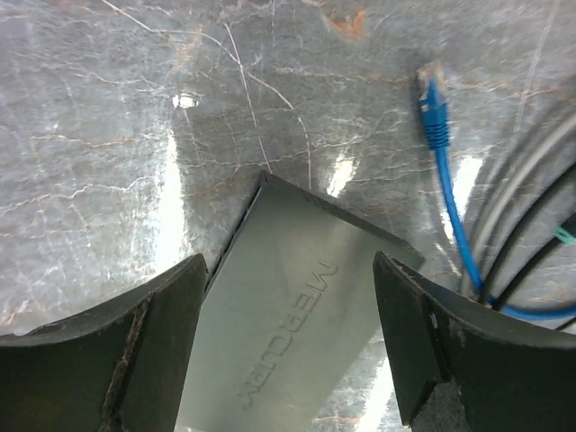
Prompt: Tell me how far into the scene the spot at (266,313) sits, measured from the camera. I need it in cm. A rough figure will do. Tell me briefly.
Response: It's about 19 centimetres away.

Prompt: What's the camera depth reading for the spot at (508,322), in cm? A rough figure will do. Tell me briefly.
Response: Maybe 8 centimetres.

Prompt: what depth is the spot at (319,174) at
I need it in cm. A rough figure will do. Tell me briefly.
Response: About 19 centimetres.

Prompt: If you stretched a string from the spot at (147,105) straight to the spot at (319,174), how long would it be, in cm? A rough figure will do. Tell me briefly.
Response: That's roughly 9 centimetres.

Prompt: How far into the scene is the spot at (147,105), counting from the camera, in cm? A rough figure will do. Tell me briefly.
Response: 17 centimetres or so.

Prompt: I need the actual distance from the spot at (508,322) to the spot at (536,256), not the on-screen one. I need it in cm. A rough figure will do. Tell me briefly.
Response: Just about 16 centimetres.

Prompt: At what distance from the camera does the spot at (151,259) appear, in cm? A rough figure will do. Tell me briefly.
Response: Depth: 20 centimetres.

